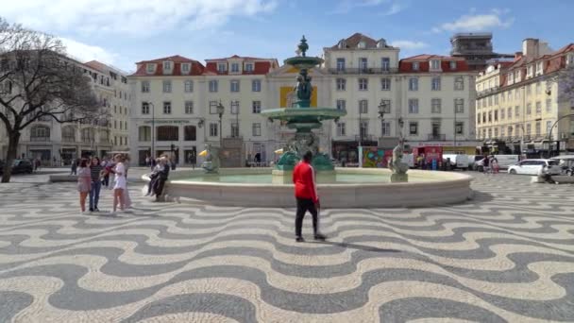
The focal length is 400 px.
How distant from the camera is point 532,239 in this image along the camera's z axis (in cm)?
684

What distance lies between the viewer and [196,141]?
52.4m

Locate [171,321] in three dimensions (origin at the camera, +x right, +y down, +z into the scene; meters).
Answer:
(-1.04, 1.45, 3.62)

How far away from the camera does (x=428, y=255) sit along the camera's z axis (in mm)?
5703

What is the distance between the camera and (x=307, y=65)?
50.6ft

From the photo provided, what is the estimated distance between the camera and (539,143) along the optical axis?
5284cm

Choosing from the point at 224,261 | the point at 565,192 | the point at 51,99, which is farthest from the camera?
the point at 51,99

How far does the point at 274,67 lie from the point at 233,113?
29.2 ft

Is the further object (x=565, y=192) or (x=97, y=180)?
(x=565, y=192)

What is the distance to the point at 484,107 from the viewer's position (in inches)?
2682

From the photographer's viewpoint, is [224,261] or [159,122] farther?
[159,122]

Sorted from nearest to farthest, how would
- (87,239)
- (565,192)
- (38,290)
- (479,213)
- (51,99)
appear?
(38,290)
(87,239)
(479,213)
(565,192)
(51,99)

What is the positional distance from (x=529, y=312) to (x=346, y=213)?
18.1 feet

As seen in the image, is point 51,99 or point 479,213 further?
point 51,99

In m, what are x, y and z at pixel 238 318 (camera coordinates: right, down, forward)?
(-0.45, 1.44, 3.67)

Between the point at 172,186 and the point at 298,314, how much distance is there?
28.9ft

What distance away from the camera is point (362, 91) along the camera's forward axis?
169ft

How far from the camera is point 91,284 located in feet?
15.2

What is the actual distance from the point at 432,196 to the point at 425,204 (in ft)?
1.34

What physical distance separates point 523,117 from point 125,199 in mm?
59640

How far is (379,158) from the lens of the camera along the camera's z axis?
34781 mm

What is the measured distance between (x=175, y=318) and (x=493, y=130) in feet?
232

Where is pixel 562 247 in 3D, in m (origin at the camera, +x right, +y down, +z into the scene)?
(4.30, 1.35, 6.25)
